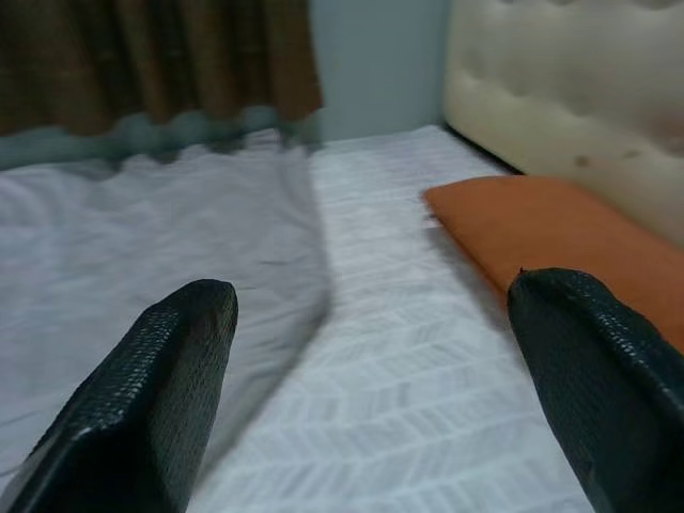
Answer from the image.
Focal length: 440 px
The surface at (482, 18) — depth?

83.9 cm

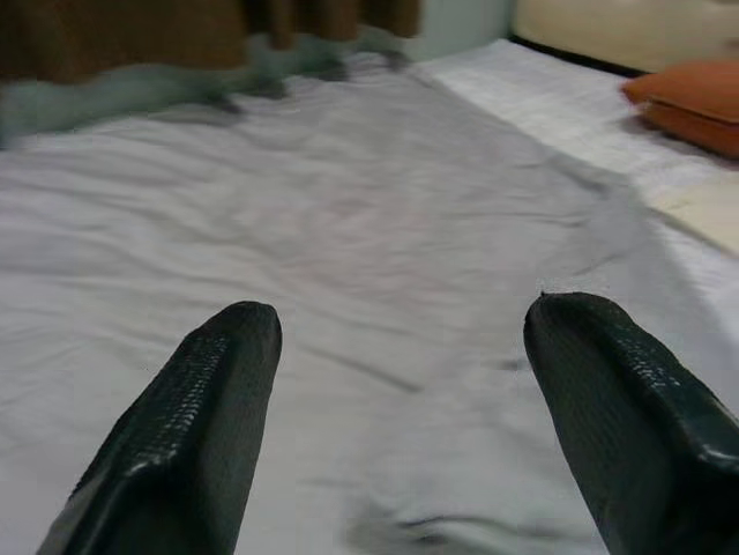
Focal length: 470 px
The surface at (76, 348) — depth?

43.6 cm

